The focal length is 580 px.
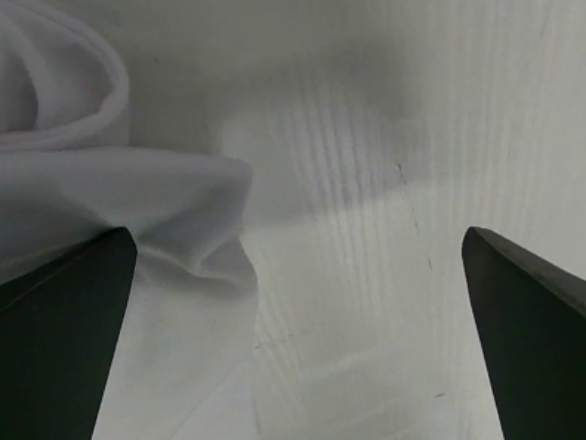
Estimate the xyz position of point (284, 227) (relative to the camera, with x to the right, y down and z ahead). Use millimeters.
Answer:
(-2, 2, 173)

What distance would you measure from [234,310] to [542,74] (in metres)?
0.109

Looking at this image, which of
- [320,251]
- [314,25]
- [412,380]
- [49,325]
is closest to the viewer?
[49,325]

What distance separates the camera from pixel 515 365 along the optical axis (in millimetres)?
118

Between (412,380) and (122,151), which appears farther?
(412,380)

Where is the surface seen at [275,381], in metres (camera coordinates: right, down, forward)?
(-0.007, 0.063, 0.231)

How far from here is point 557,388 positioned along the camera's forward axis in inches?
3.93

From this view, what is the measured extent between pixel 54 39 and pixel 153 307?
0.074 meters

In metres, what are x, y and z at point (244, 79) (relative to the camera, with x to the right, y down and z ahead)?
(-0.011, -0.034, 0.136)

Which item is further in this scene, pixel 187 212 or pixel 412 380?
pixel 412 380

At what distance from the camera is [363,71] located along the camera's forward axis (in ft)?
0.467

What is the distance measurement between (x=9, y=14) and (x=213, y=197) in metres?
0.057

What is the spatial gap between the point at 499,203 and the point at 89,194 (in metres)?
0.132

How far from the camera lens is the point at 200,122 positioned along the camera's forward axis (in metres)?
0.141

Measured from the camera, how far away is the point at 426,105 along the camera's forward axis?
15.5 cm

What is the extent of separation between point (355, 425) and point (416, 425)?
39 millimetres

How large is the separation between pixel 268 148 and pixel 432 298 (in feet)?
0.337

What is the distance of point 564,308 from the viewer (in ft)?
0.313

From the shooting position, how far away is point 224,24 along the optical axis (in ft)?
0.410

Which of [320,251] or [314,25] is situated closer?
[314,25]

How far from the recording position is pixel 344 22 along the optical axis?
0.132m

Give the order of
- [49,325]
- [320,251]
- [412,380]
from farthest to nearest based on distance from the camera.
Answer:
[412,380] → [320,251] → [49,325]

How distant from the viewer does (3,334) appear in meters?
0.091
